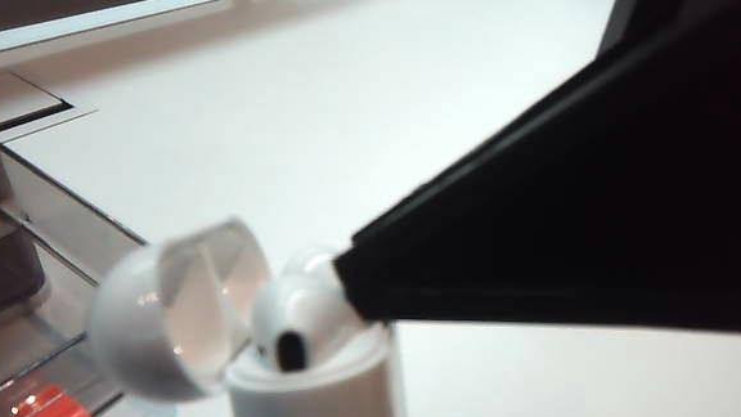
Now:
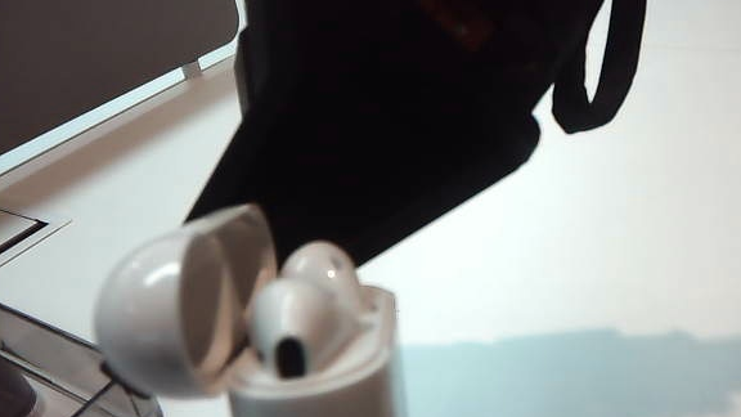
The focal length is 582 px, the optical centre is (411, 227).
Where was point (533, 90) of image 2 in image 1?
moved
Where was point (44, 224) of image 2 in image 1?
[69, 106]
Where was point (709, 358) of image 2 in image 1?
[718, 397]
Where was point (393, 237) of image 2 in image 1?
moved
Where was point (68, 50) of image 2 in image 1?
out of view
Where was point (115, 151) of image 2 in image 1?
[150, 50]
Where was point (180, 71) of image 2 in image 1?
out of view
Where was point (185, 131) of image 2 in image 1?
[226, 49]
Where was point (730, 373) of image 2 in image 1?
[736, 416]
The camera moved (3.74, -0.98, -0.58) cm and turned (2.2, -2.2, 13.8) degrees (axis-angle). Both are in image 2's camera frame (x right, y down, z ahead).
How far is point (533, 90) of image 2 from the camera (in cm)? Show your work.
Same point in image 1: it moved, so can't triangulate
Depth ~ 10.3 cm
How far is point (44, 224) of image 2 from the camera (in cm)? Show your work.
Same point in image 1: (69, 106)
Lens distortion: small
With the camera's turn undone = (69, 106) rotated by (-2.2, 2.2, -13.8) degrees = (84, 211)
Disparity in x = 84 - 44 = 40 px
Pixels from centre = 84 - 411 = -327 px
Depth = (focal length * move right - pixels from centre * move ahead) / disparity = (582 * 3.74 - (-327) * (-0.58)) / 40 = (2176.68 - 189.66) / 40 = 1987.02 / 40 = 49.7 cm
